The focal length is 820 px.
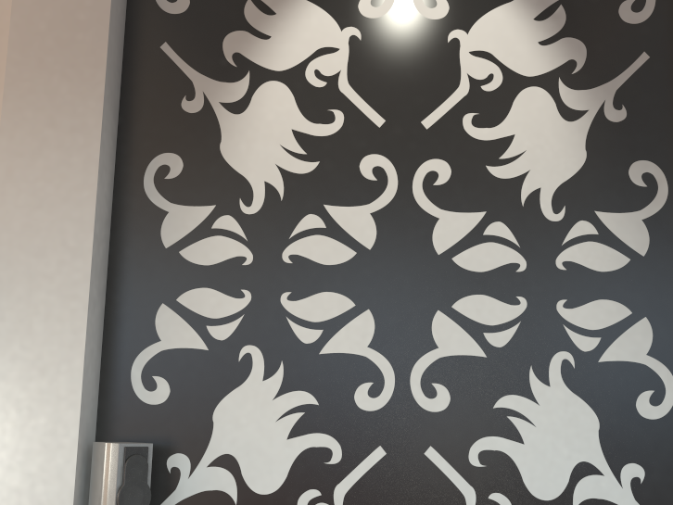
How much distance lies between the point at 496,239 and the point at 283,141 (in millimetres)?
970

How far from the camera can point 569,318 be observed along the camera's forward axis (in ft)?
10.7

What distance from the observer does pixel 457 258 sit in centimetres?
333

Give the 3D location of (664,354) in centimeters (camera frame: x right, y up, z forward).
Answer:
(130, -41, 323)

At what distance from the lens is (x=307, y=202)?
340cm

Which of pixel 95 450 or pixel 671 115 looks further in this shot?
pixel 671 115

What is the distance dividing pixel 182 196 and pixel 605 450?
1.98 meters

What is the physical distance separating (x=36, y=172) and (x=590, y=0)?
2.40 m

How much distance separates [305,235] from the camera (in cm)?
337

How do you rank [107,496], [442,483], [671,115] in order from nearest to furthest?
[107,496] → [442,483] → [671,115]

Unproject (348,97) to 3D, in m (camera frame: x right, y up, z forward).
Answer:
(0.05, 0.65, 3.49)

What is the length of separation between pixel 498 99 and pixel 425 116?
312 millimetres

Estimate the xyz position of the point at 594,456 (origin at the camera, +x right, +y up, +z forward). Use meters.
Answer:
(1.01, -0.79, 3.15)

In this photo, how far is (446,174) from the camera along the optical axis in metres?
3.40

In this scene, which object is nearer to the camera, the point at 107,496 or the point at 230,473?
the point at 107,496

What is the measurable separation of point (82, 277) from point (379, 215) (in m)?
1.19

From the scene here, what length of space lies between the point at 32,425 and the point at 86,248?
0.69 metres

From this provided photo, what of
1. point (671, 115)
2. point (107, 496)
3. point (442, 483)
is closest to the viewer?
point (107, 496)

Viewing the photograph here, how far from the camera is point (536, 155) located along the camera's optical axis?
11.2 feet

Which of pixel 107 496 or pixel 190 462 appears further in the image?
pixel 190 462

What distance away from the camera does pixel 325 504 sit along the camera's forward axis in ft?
10.3

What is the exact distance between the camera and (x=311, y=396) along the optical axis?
3230 millimetres

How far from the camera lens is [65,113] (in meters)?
3.29
